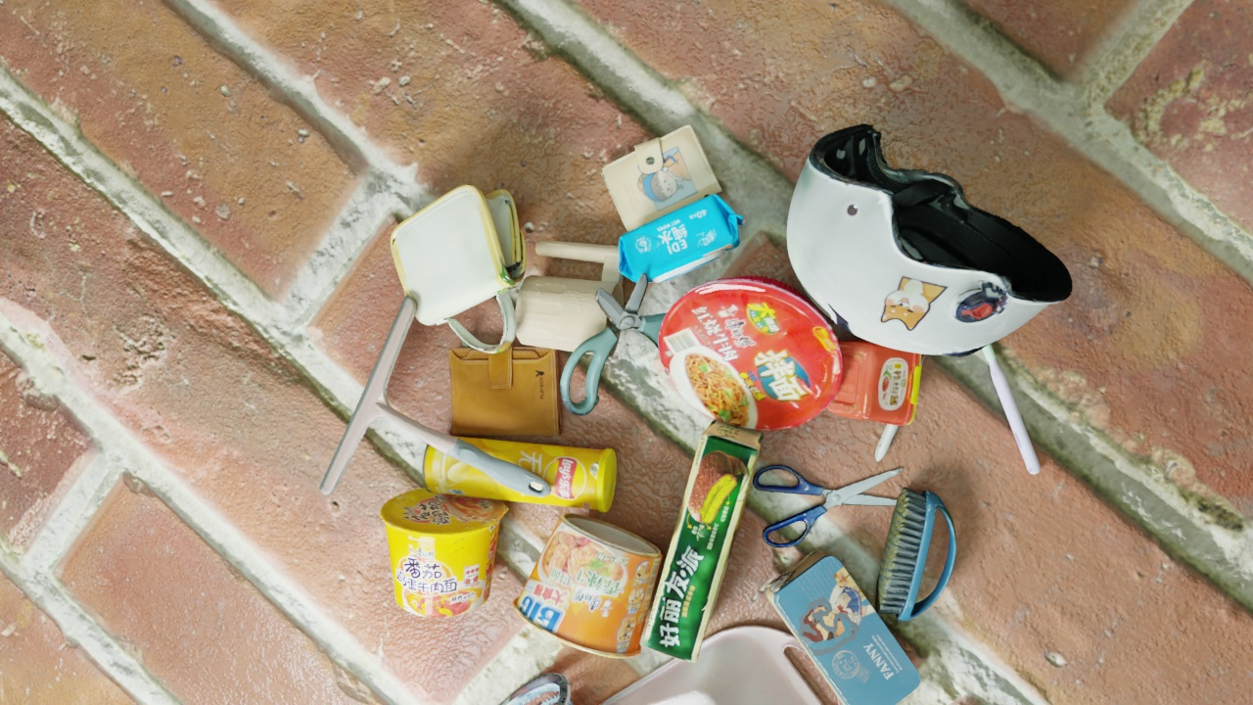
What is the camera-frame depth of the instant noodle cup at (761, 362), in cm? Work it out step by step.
Opposite edges: (658, 352), (841, 352)
Physical size parallel to the image plane ≈ 19.2 cm
Size in pixels = 841 − 658 = 183 px
Focal length ≈ 900 px
Depth = focal length × physical size / size in pixels = 900 × 19.2 / 183 = 94.4 cm
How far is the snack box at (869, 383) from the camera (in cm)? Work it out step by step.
Opposite edges: (842, 377), (919, 391)
Physical size parallel to the image plane ≈ 8.1 cm
Size in pixels = √((919 − 842)² + (391 − 377)²) = 78 px
Depth = focal length × physical size / size in pixels = 900 × 8.1 / 78 = 93.5 cm
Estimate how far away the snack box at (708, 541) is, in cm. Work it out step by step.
Opposite edges: (735, 427), (668, 655)
Physical size parallel to the image plane ≈ 25.7 cm
Size in pixels = √((735 − 668)² + (655 − 427)²) = 238 px
Depth = focal length × physical size / size in pixels = 900 × 25.7 / 238 = 97.2 cm
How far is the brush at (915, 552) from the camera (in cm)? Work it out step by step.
Opposite edges: (933, 493), (903, 621)
Physical size parallel to the image plane ≈ 14.1 cm
Size in pixels = √((933 − 903)² + (621 − 493)²) = 131 px
Depth = focal length × physical size / size in pixels = 900 × 14.1 / 131 = 96.9 cm
